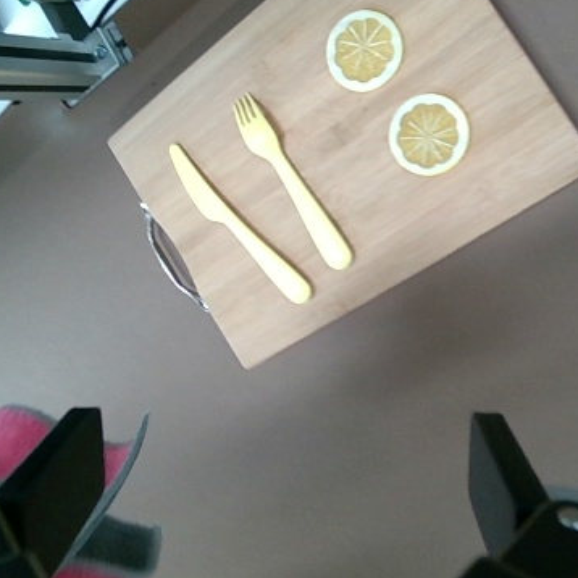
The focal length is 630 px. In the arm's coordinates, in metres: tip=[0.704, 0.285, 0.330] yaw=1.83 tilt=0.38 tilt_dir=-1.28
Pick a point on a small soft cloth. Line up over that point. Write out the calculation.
Small soft cloth: pixel (112, 551)
Spot straight below the gripper: (476, 223)
Offset right in the image ≈ -0.064 m
Offset up in the image ≈ -0.052 m
Image right, in the arm's axes = (cos(yaw), sin(yaw)) = (cos(1.83), sin(1.83)) = (-0.256, 0.967)
Image up, in the arm's axes = (-sin(yaw), cos(yaw)) = (-0.967, -0.256)
Move = offset right × image right + offset up × image up = -0.064 × (-0.256, 0.967) + (-0.052) × (-0.967, -0.256) = (0.067, -0.049) m
Goal = tip + move = (0.704, 0.285) + (0.067, -0.049) = (0.771, 0.236) m
Distance to move = √(0.067² + (-0.049)²) = 0.083 m
Already lined up (within 0.02 m)? 0.083 ≥ 0.02, so no
